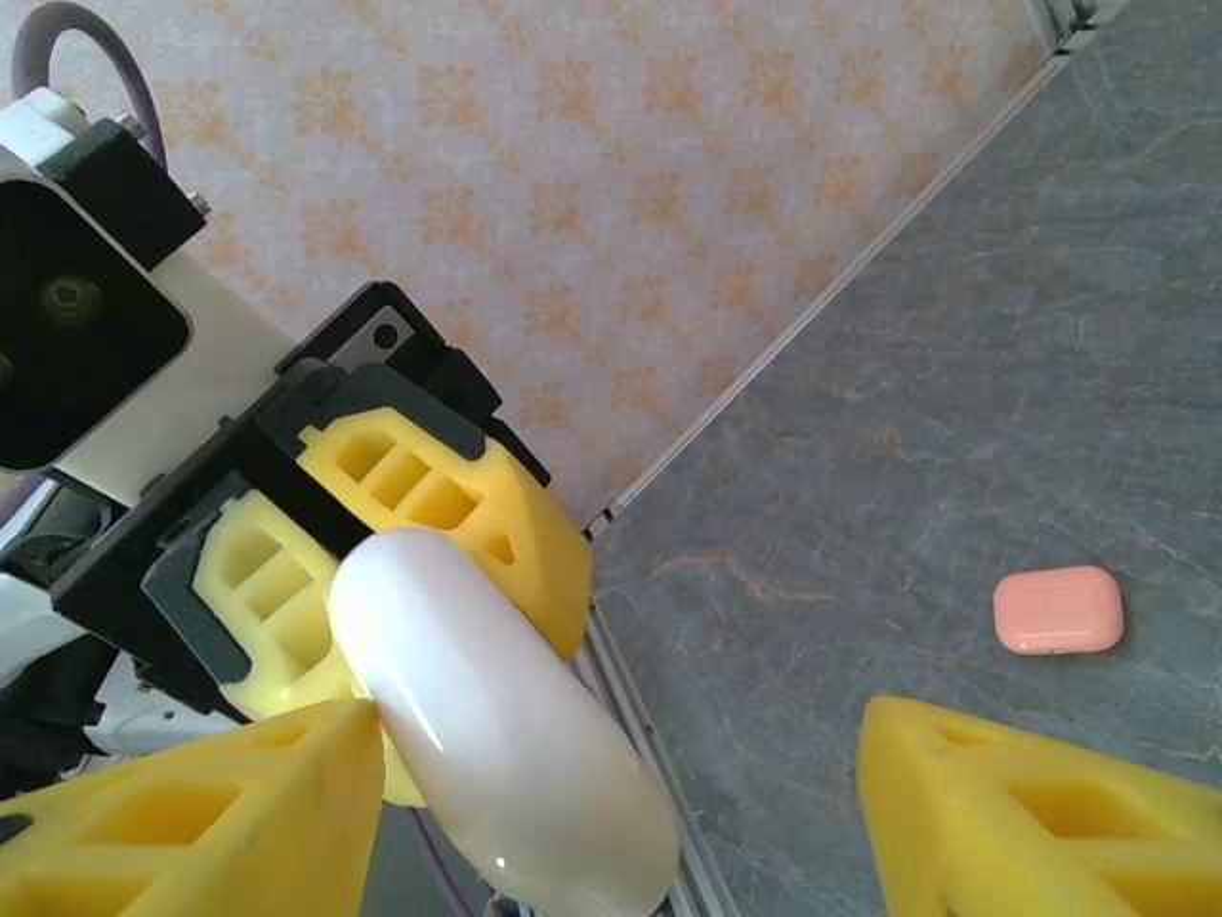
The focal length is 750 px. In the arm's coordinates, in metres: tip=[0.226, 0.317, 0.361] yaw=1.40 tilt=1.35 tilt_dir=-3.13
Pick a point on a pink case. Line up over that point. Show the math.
Pink case: pixel (1058, 610)
Going straight down, the gripper lands at: (621, 733)
Offset right in the image: about 0.027 m
Offset up in the image: about 0.182 m
Image right, in the arm's axes = (cos(yaw), sin(yaw)) = (cos(1.40), sin(1.40)) = (0.170, 0.985)
Image up, in the arm's axes = (-sin(yaw), cos(yaw)) = (-0.985, 0.170)
Move = offset right * image right + offset up * image up = 0.027 * (0.170, 0.985) + 0.182 * (-0.985, 0.170) = (-0.175, 0.058) m
Target = tip + move = (0.226, 0.317) + (-0.175, 0.058) = (0.051, 0.375) m
Distance to move = sqrt((-0.175)^2 + 0.058^2) = 0.184 m
Lined up to begin with (within 0.02 m)? 0.184 >= 0.02, so no
